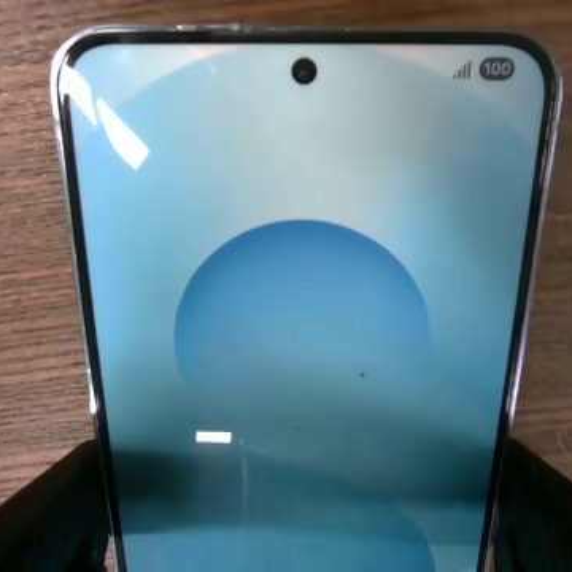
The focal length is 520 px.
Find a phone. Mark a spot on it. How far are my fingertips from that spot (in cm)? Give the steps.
Where the fingertips would meet: pixel (296, 469), depth: about 9.5 cm
Phone: pixel (305, 166), depth: about 7.1 cm
Ahead = object depth - fingertip depth = 7.1 - 9.5 = -2.4 cm
Right of the fingertips: about 0.2 cm
Down from the fingertips: about -5.0 cm
Straight-line distance = sqrt(ahead^2 + right^2 + down^2) = sqrt((-2.4)^2 + 0.2^2 + (-5.0)^2) = 5.5 cm
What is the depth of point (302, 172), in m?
0.071
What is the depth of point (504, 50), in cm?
6.7
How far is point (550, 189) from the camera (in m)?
0.085
